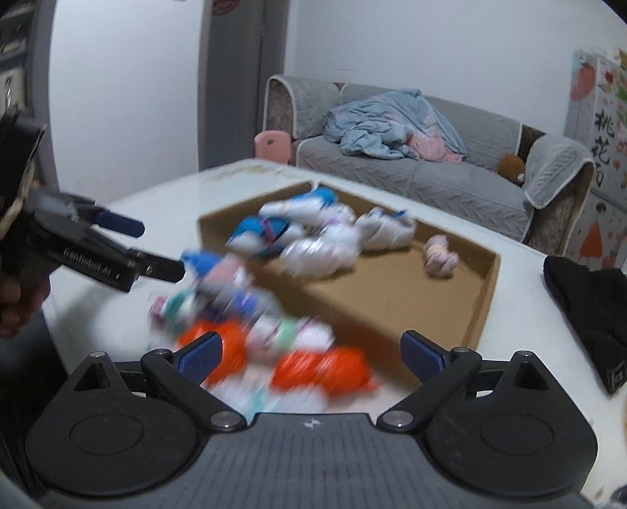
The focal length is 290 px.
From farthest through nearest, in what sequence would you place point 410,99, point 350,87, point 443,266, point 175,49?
point 350,87 → point 410,99 → point 175,49 → point 443,266

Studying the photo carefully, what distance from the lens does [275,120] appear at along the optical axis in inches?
55.51

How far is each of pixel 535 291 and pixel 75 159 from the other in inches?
62.07

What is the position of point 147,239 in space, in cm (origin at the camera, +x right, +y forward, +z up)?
(-24.4, 38.4, 4.1)

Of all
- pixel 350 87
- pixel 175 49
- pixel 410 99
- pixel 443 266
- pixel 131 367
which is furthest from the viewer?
pixel 350 87

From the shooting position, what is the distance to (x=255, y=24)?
5.331ft

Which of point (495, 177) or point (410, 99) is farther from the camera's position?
point (410, 99)

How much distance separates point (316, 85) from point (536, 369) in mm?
1766

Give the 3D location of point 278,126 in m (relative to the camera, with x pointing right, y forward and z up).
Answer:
(-0.173, 1.420, 0.749)

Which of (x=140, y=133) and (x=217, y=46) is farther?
(x=217, y=46)

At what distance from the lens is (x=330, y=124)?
4.823ft

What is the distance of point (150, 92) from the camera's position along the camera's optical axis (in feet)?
3.585

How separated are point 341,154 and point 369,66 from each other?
2.916 feet

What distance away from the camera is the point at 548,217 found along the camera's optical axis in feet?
3.005

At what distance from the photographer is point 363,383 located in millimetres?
202

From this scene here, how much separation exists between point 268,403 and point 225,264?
0.453 ft

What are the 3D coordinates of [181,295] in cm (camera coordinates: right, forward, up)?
(-11.4, 23.9, -2.6)

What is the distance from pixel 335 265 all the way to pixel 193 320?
0.543 ft

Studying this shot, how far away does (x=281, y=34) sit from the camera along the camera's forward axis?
1.664m

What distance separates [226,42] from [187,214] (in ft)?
7.067

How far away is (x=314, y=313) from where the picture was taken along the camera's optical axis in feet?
0.835

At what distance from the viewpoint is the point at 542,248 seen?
3.245ft
